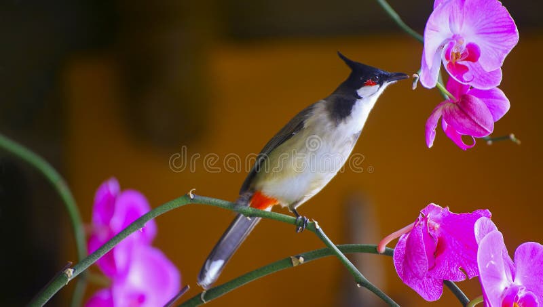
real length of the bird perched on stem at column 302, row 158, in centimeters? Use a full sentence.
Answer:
From one end to the other, the bird perched on stem at column 302, row 158 is roughly 21 cm.
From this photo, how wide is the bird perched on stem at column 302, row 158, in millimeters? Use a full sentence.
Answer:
The bird perched on stem at column 302, row 158 is approximately 51 mm in width.
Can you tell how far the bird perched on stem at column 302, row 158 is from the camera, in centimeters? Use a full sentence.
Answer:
The bird perched on stem at column 302, row 158 lies at roughly 72 cm from the camera.
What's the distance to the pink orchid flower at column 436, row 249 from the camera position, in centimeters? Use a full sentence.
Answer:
The camera sees the pink orchid flower at column 436, row 249 at a depth of 55 cm.
